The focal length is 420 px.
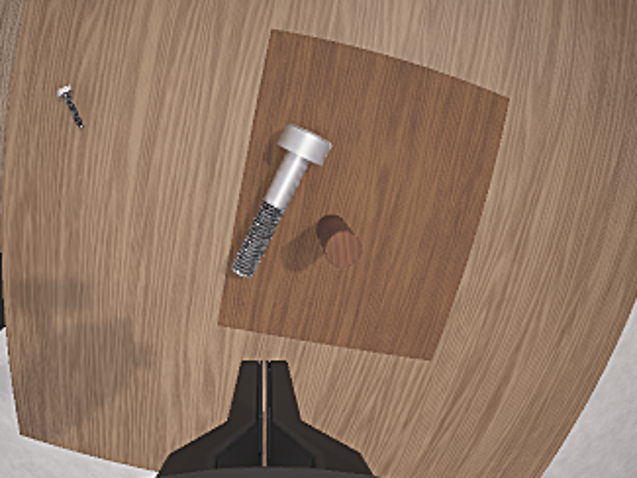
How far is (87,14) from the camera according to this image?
0.29m

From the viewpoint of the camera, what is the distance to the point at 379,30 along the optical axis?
0.32m

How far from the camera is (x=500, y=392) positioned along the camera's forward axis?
425 mm

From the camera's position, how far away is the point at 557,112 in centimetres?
35.2

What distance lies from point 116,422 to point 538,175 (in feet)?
1.63

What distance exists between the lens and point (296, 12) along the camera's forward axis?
31.0cm

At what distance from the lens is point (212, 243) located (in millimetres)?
350

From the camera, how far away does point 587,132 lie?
1.180ft

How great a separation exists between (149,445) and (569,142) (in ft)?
1.77

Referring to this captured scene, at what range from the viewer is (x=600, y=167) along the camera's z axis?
37.0 cm

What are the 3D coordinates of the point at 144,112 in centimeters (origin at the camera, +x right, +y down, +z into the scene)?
(-13.9, -10.7, 31.6)

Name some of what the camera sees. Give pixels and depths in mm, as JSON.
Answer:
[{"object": "bolt", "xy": [279, 194], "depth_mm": 316}, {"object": "cylinder", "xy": [338, 241], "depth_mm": 294}]

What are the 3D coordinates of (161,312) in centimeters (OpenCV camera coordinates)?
(-14.2, 6.5, 36.0)
